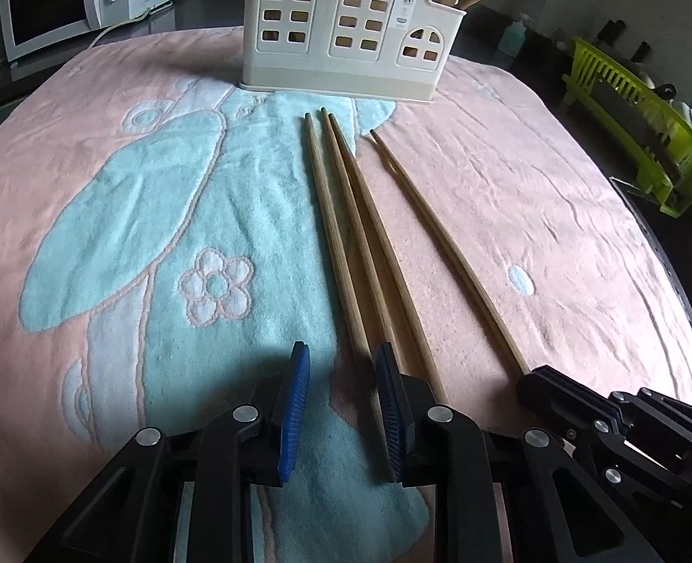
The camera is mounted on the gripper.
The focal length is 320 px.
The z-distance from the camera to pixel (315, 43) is 21.7 cm.
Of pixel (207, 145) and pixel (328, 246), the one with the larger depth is pixel (207, 145).
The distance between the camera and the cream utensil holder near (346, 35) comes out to 21.4 cm.
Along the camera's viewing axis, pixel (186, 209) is 16.1 cm out.
